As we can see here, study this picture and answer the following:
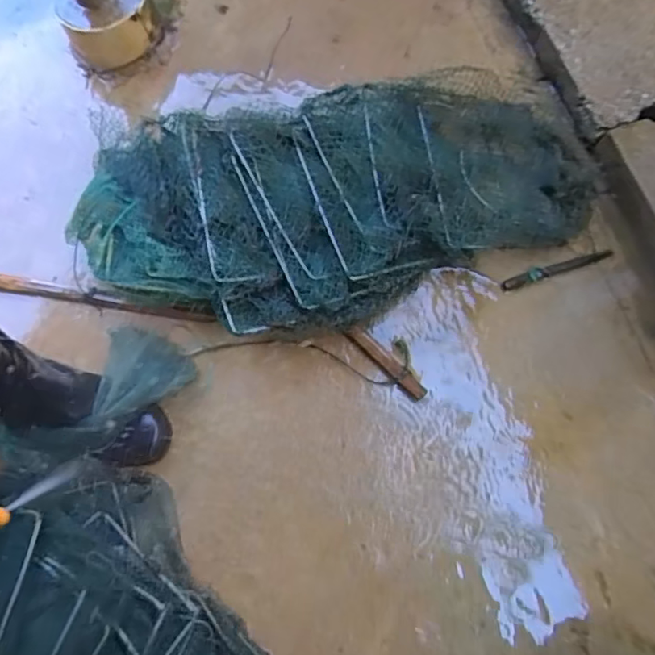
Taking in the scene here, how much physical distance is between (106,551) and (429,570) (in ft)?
1.352

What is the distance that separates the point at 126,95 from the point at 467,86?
0.580 m

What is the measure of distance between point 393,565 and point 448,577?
73 millimetres

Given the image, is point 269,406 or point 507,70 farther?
point 507,70

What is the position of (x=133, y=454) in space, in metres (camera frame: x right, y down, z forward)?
(-0.261, 0.171, 0.711)

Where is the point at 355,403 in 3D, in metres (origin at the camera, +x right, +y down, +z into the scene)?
(0.040, 0.109, 0.756)

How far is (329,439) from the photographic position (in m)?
0.742

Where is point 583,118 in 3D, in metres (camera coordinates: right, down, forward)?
(0.415, -0.339, 0.857)

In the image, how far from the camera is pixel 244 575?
0.687 metres

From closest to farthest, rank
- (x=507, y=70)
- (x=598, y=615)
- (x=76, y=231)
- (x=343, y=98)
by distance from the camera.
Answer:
(x=598, y=615), (x=76, y=231), (x=343, y=98), (x=507, y=70)

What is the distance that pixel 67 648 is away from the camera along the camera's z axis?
1.980ft

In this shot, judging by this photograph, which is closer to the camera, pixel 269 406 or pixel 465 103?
pixel 269 406

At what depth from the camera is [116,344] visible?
0.771 meters

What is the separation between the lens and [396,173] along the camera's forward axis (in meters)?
0.793

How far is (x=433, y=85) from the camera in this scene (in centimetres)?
85.7

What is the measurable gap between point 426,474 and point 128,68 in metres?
0.824

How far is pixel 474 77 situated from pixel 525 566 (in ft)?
2.385

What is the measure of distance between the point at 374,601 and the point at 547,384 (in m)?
0.378

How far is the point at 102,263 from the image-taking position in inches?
29.09

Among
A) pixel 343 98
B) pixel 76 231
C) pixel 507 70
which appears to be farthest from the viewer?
pixel 507 70

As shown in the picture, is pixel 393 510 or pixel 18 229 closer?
pixel 393 510

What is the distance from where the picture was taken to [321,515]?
715 millimetres

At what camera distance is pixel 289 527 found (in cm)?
71.1
